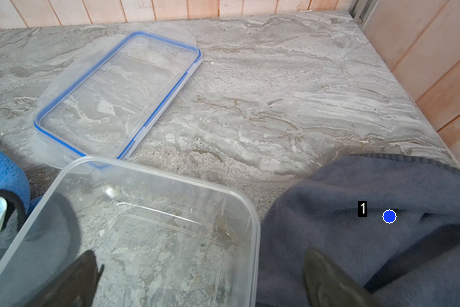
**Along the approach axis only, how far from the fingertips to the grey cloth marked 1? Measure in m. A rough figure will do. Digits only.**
0.05

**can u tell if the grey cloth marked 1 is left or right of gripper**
right

